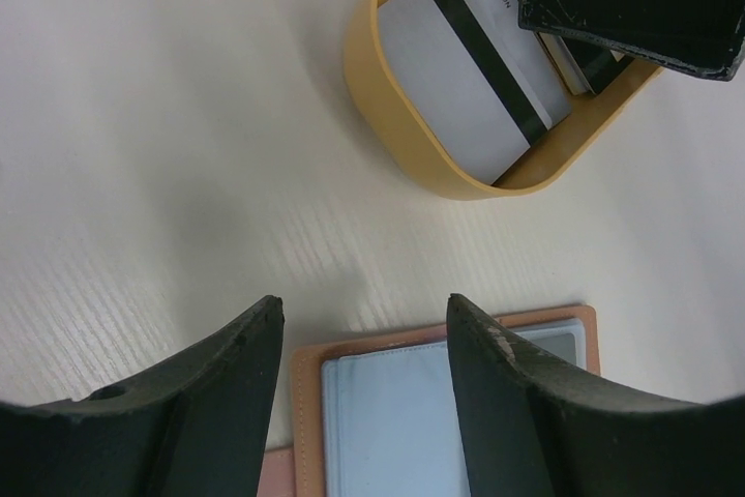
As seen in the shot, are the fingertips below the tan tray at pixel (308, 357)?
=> Nope
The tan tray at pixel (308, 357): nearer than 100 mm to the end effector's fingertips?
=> Yep
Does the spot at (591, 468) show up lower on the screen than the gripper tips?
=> Yep
